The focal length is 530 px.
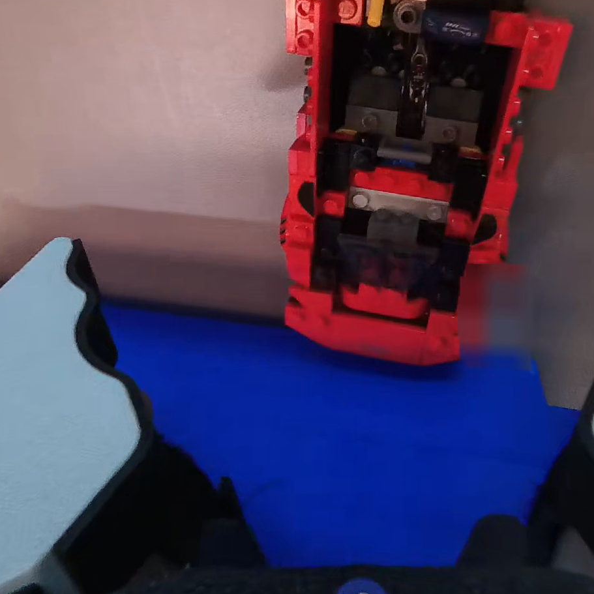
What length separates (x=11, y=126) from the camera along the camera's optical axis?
205 millimetres

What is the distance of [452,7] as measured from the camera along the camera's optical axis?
0.380 ft

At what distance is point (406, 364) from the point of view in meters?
0.20

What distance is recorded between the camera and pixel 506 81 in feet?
0.40

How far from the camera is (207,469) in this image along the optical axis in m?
0.17

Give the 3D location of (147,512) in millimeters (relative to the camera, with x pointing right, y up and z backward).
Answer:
(-19, -29, -78)

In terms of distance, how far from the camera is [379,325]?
174 millimetres

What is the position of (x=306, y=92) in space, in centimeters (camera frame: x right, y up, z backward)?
(0.4, 5.8, -14.4)

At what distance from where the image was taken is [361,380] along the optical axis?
0.20m

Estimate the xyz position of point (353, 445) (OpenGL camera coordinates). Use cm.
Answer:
(2.0, -4.7, -17.2)

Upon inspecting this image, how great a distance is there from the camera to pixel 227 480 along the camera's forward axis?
0.536 feet

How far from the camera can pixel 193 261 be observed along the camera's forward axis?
0.735 ft
